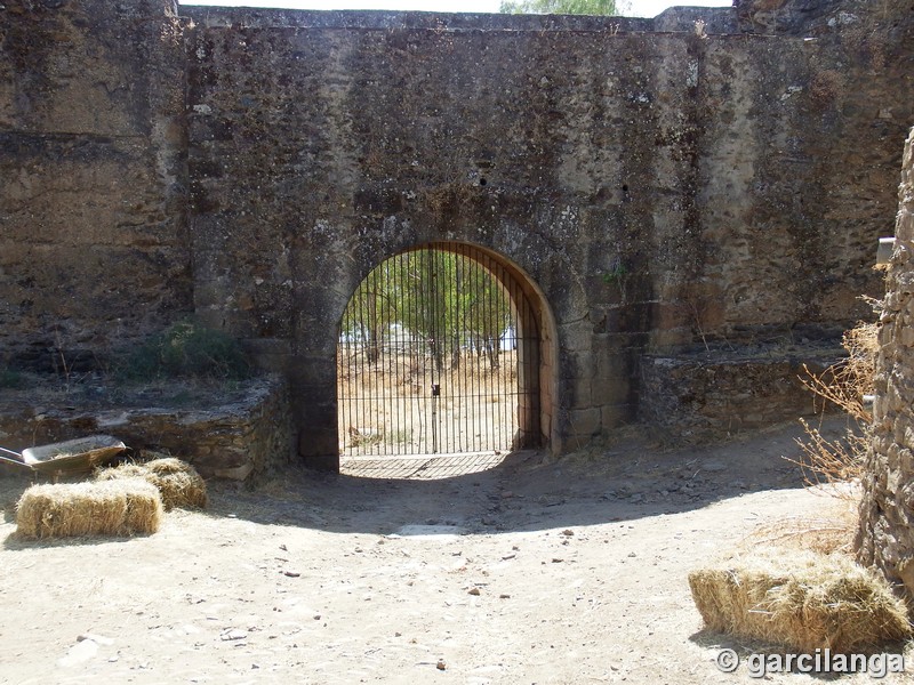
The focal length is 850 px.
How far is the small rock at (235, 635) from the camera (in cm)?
389.2
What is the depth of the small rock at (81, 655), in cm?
361.7
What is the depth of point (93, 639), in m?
3.758
